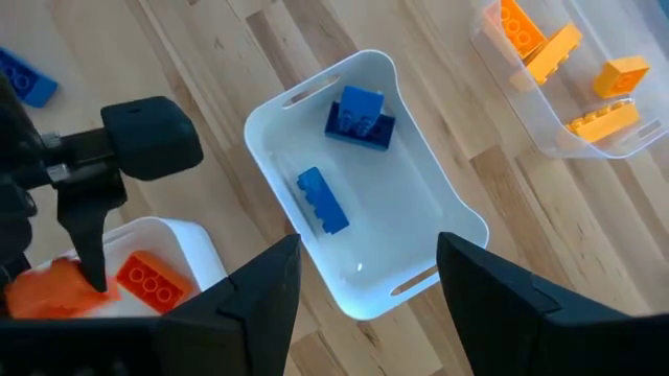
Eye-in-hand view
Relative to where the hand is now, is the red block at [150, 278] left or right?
left
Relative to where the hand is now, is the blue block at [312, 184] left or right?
left
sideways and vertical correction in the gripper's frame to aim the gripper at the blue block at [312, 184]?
left: 1.4 in; down: 2.1 in
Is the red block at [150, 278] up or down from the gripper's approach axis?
down
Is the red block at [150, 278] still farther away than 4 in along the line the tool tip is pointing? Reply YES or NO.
YES
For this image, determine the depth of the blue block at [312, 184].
about 12.5 in
